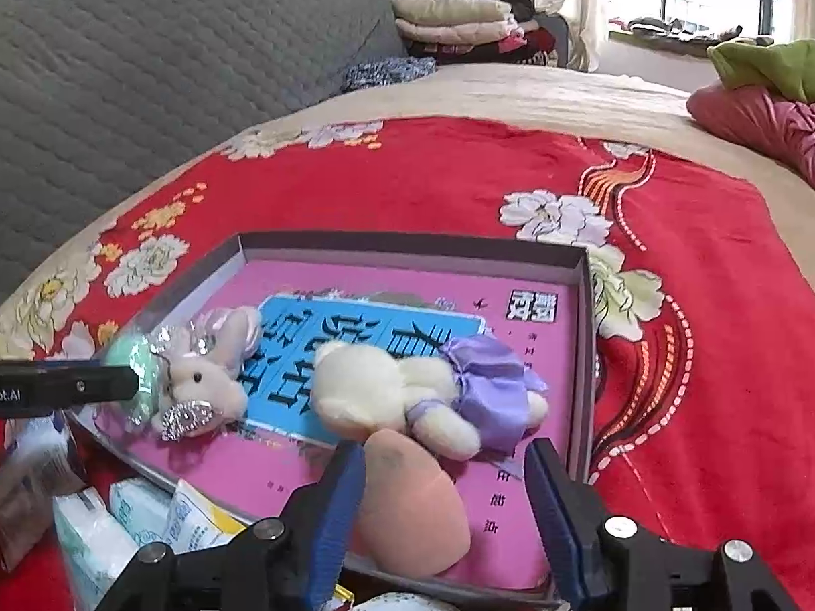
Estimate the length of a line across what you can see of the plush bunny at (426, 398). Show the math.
True size ~ 10.2 cm
Edges: (311, 404), (542, 394)
Size in pixels = sqrt((542 - 311)**2 + (404 - 394)**2) = 231 px
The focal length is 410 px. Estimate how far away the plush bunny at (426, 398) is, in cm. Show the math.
Depth = focal length * true size / size in pixels = 410 * 10.2 / 231 = 18.1 cm
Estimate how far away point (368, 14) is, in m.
1.164
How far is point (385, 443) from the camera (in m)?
0.143
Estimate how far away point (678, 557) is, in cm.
6.8
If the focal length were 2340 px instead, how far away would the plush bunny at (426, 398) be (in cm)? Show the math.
Depth = focal length * true size / size in pixels = 2340 * 10.2 / 231 = 103.3 cm
